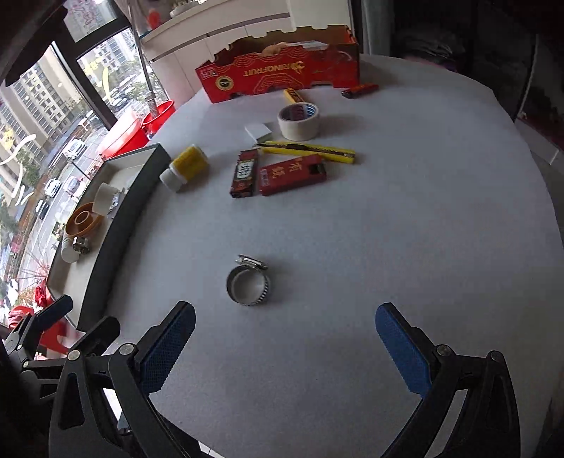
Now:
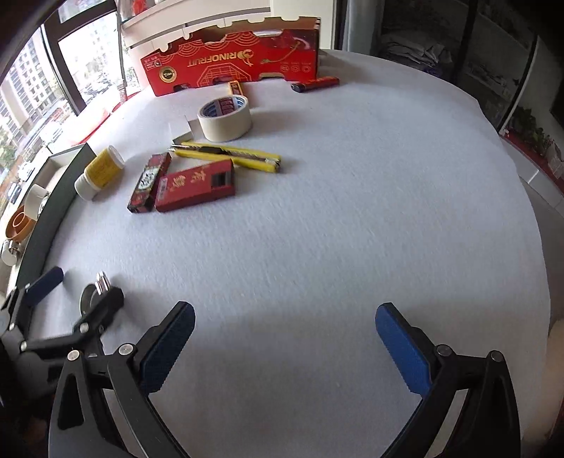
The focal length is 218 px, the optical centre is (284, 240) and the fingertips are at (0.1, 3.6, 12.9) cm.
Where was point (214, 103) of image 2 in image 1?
[288, 109]
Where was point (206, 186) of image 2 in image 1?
[304, 173]
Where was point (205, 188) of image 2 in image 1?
[304, 175]
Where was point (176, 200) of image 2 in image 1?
[279, 185]
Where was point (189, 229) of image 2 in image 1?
[294, 207]
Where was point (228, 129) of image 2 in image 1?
[307, 130]
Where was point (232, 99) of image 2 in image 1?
[302, 106]
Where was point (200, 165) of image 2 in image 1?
[292, 158]
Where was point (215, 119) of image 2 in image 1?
[295, 122]
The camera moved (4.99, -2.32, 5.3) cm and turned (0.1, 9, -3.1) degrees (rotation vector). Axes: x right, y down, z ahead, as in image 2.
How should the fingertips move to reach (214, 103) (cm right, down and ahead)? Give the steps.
Same point in image 1: (288, 109)
Lens distortion: too large to triangulate
Depth ≈ 19.0 cm
Right of the camera ≈ -7.5 cm
Down from the camera ≈ -14.7 cm
From the fingertips = (right, down, depth) − fingertips = (-7.5, -14.7, 19.0) − (0.1, 3.6, 12.9) = (-7.6, -18.3, 6.1) cm
Would closing now pinch that exact spot? no
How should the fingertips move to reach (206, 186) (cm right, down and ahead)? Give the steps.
Same point in image 1: (304, 173)
Lens distortion: too large to triangulate
Depth ≈ 15.5 cm
Right of the camera ≈ -6.0 cm
Down from the camera ≈ -4.2 cm
From the fingertips = (right, down, depth) − fingertips = (-6.0, -4.2, 15.5) − (0.1, 3.6, 12.9) = (-6.1, -7.8, 2.6) cm
Would closing now pinch that exact spot? no
